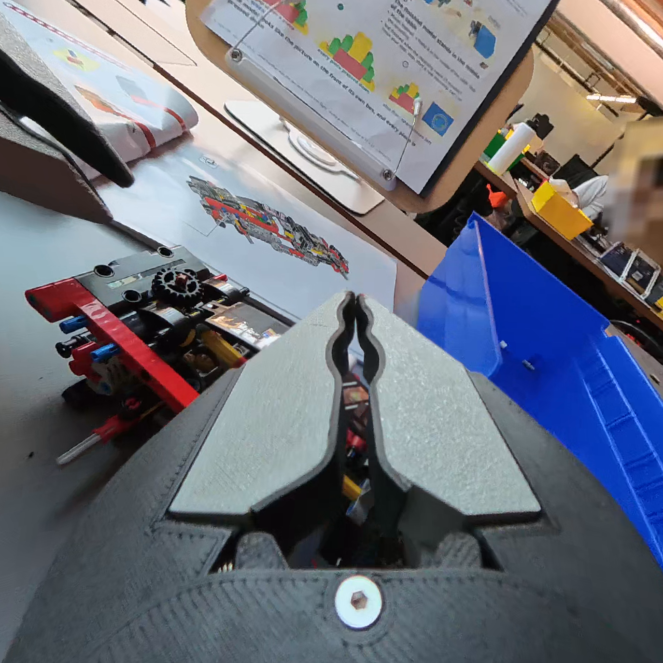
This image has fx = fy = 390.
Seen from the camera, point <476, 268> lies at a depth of 29.7 centimeters.
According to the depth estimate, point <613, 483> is 30.8 centimeters from the camera.
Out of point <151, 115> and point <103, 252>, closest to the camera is point <103, 252>.
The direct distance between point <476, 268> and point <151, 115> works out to 29.4 centimeters.
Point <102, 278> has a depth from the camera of 16.9 centimeters.
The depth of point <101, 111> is 28.8 centimeters.
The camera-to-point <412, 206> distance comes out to 44.9 centimeters.
